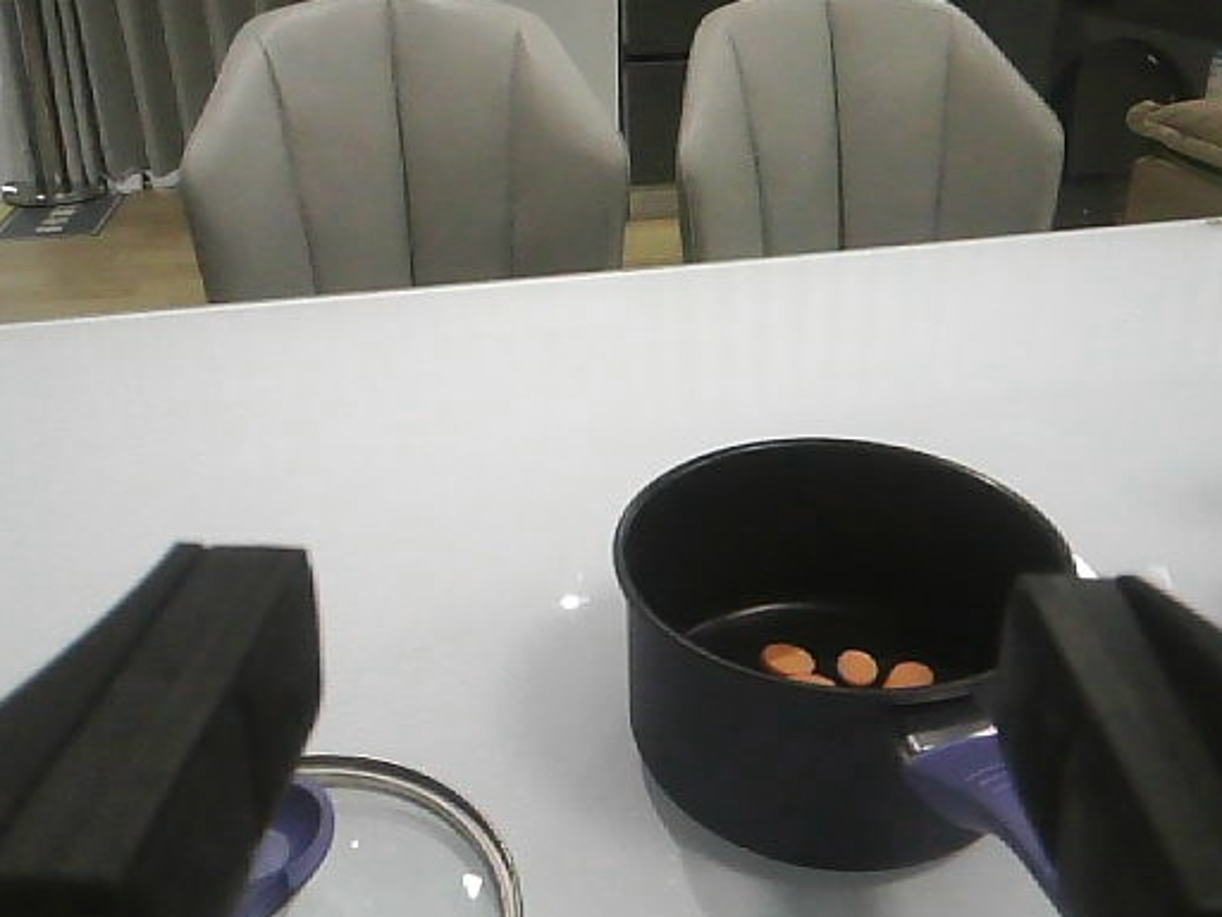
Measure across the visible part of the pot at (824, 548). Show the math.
True span ≈ 17.4 cm
Edges: (822, 869), (851, 442)
Apparent span = sqrt((851 - 822)^2 + (869 - 442)^2) = 428 px
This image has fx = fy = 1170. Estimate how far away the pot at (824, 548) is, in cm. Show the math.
Distance from the camera = focal length * true span / apparent span = 1170 * 17.4 / 428 = 47.6 cm
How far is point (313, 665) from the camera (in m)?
0.105
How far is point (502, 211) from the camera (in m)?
1.378
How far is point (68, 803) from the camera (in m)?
0.074
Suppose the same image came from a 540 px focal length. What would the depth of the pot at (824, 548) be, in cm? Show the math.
Distance from the camera = focal length * true span / apparent span = 540 * 17.4 / 428 = 22.0 cm
